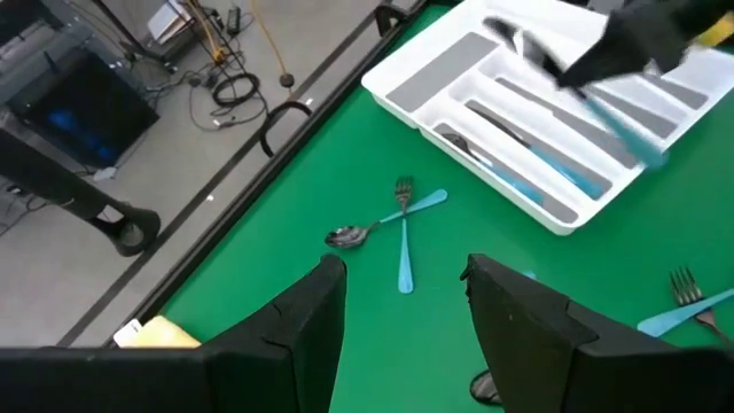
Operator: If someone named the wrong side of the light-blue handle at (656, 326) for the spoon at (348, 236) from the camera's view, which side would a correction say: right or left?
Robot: left
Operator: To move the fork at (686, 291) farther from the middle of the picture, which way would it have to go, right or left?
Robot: right
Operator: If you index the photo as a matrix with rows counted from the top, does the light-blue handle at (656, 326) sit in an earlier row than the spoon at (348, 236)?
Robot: no
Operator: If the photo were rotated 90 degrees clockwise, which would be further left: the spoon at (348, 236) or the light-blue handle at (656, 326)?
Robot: the light-blue handle
